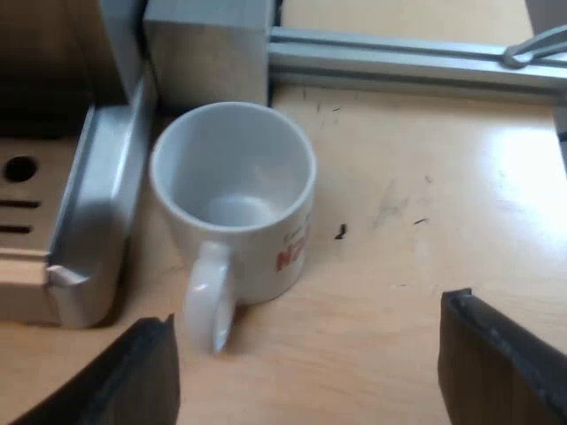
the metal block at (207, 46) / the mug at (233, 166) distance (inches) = 3.3
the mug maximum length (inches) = 4.7
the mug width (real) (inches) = 2.8
